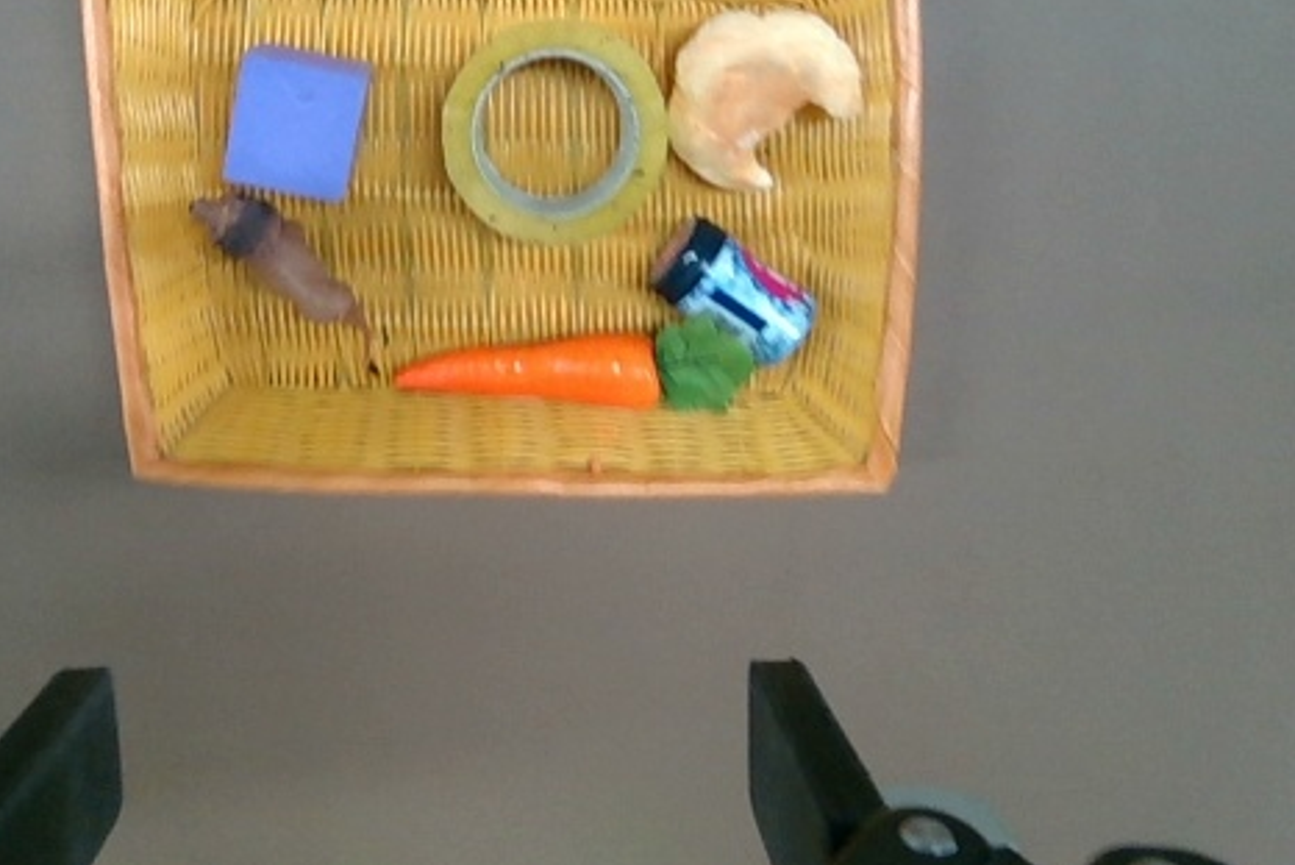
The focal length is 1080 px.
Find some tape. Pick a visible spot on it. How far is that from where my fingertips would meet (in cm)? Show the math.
Where the fingertips would meet: pixel (435, 680), depth ≈ 16.4 cm
Tape: pixel (515, 212), depth ≈ 53.9 cm
Forward = object depth - fingertip depth = 53.9 - 16.4 = 37.5 cm
Right of the fingertips ≈ 1.5 cm
Down from the fingertips ≈ -9.7 cm
Total distance = √(forward² + right² + down²) = √(37.5² + 1.5² + (-9.7)²) = 38.8 cm
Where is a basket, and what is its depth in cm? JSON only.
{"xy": [257, 396], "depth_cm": 58.9}
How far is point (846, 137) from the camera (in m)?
0.546
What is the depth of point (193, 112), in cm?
56.3
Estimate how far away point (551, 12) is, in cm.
56.3
